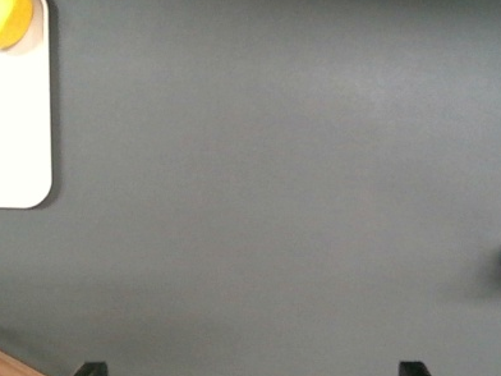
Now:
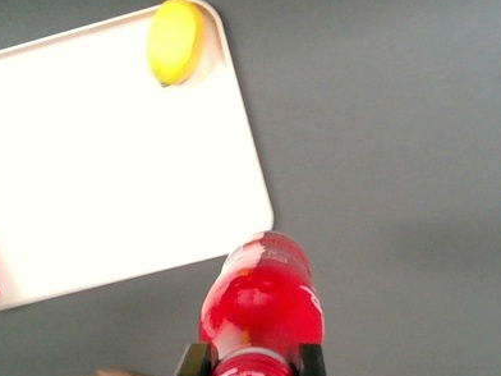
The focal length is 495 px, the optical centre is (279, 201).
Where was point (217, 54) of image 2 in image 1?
[40, 34]
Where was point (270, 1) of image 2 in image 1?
[95, 6]
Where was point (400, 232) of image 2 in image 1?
[154, 227]
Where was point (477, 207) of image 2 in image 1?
[222, 225]
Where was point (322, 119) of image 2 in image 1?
[113, 115]
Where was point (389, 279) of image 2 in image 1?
[135, 264]
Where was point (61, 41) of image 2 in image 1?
out of view
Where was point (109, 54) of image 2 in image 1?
out of view
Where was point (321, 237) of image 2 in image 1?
[87, 212]
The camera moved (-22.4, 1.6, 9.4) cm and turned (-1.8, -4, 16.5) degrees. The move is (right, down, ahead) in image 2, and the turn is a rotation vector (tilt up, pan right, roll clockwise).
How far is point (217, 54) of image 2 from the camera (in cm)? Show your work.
Match in image 1: (40, 34)
Lens distortion: small
Corrected for the turn = (40, 34) rotated by (1.8, 4, -16.5) degrees = (41, 91)
Parallax in x = 41 - 217 = -176 px
Pixels from centre = 41 - 279 = -238 px
Depth = (focal length * move right - pixels from centre * move ahead) / parallax = (495 * (-22.4) - (-238) * 9.4) / (-176) = (-11088 - (-2237.2)) / (-176) = -8850.8 / (-176) = 50.3 cm
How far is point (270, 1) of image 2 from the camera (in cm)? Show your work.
Match in image 1: (95, 6)
Lens distortion: small
Corrected for the turn = (95, 6) rotated by (1.8, 4, -16.5) degrees = (82, 48)
Parallax in x = 82 - 270 = -188 px
Pixels from centre = 82 - 279 = -197 px
Depth = (focal length * move right - pixels from centre * move ahead) / parallax = (495 * (-22.4) - (-197) * 9.4) / (-188) = (-11088 - (-1851.8)) / (-188) = -9236.2 / (-188) = 49.1 cm
